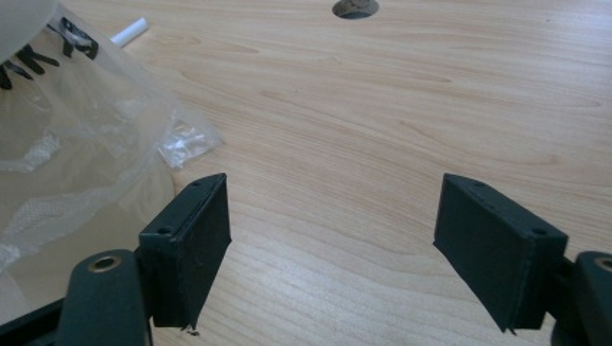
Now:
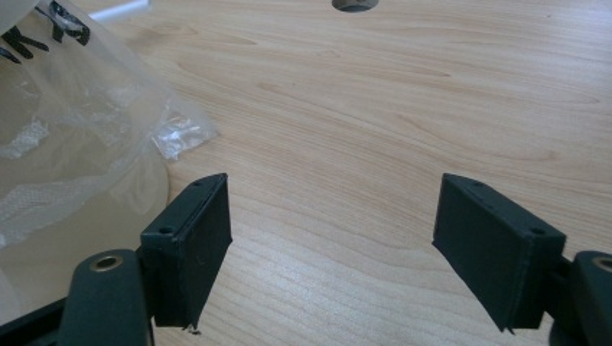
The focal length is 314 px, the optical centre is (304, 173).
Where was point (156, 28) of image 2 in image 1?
[159, 37]
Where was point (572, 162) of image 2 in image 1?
[574, 165]
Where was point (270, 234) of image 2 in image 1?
[275, 241]
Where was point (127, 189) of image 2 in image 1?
[135, 199]
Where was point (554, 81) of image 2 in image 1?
[555, 85]
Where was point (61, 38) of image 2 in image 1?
[71, 53]
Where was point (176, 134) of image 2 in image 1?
[181, 143]
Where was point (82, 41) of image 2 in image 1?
[91, 55]
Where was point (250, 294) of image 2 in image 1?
[256, 302]
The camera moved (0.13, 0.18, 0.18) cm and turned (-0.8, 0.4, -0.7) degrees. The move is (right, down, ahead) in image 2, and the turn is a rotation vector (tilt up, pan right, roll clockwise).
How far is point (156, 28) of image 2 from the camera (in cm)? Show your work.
Match in image 1: (159, 37)
Lens distortion: small
With the camera's turn undone = (159, 37) rotated by (0.8, -0.4, 0.7) degrees = (157, 30)
Shift in y = 30 − 28 = 2 px, too small to triangulate
Depth ≈ 33.3 cm
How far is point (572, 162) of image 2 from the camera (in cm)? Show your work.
Match in image 1: (574, 165)
Lens distortion: small
With the camera's turn undone = (574, 165) rotated by (0.8, -0.4, 0.7) degrees = (570, 164)
Shift in x = 570 − 572 = -2 px, too small to triangulate
Depth ≈ 18.7 cm
